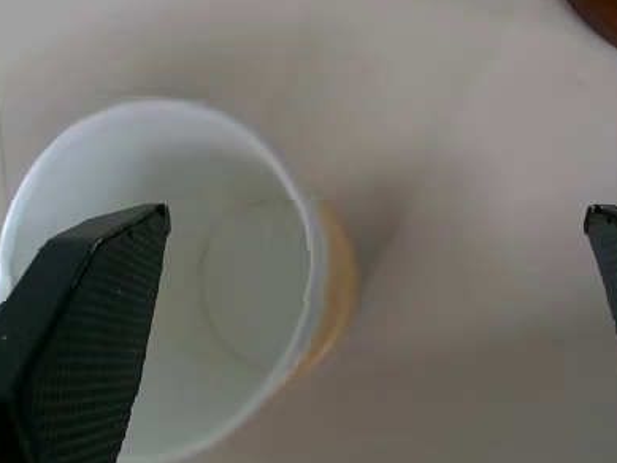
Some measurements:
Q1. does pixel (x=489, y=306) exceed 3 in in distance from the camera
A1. Yes

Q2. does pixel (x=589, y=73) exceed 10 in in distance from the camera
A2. No

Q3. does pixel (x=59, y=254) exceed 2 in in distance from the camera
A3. Yes

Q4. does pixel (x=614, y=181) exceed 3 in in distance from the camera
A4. Yes

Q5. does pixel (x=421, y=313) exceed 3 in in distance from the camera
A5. Yes

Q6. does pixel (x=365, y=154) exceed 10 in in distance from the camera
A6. No

